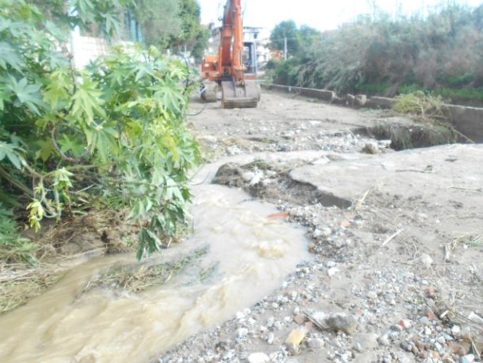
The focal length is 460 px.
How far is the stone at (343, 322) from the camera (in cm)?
270.3
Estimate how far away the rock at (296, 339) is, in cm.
265.9
